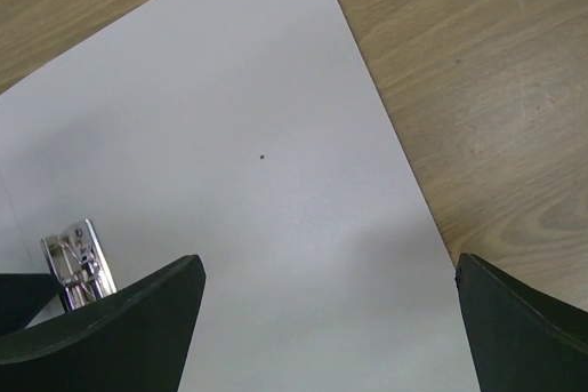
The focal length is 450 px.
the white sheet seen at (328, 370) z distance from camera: 25.1 cm
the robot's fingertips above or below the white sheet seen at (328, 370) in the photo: above
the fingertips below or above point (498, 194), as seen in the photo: below
